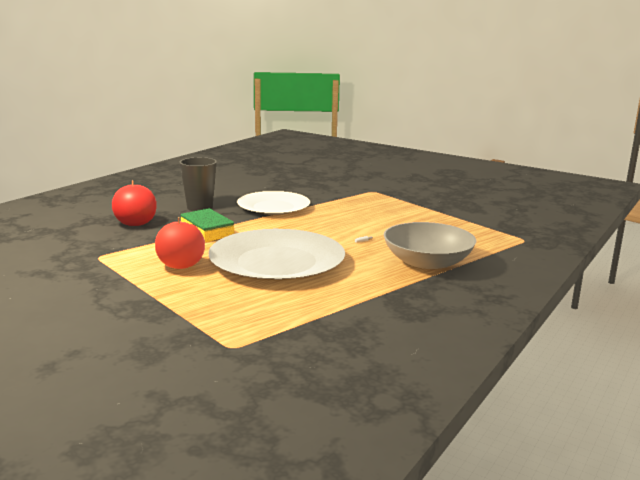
Depth-wise, the plate at pixel 273,202 exceeds the bowl at pixel 429,242 by 0.23 m.
The distance separating the plate at pixel 273,202 and the spot at pixel 131,277 is roughly 0.44 m.
The z-distance from the camera to the sponge at pixel 210,224 is 1.24 m.
From the lens, the spot at pixel 312,213 is about 1.40 m away.
